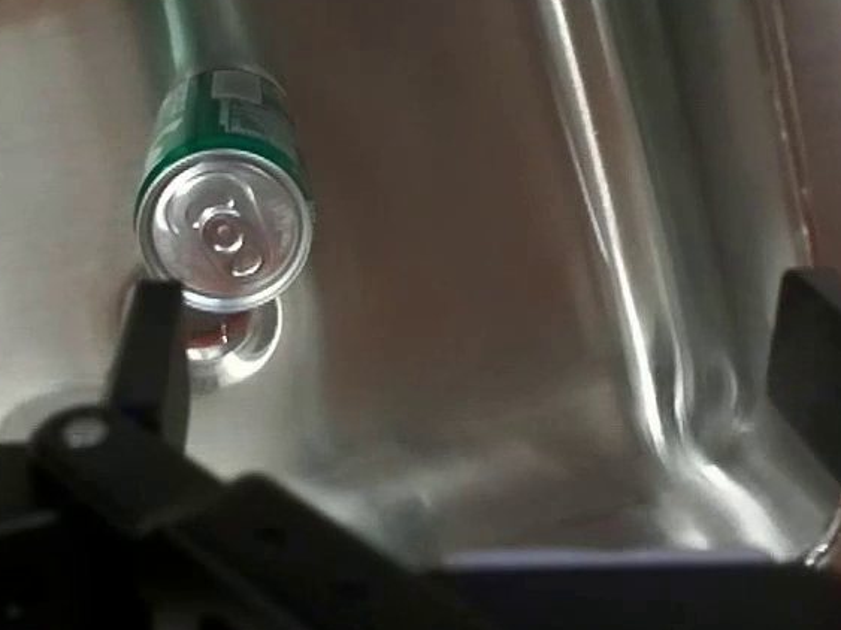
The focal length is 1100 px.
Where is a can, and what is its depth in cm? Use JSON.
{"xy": [221, 188], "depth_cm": 33.0}
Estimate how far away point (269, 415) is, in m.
0.462
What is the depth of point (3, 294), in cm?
43.9
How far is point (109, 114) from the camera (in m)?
0.416
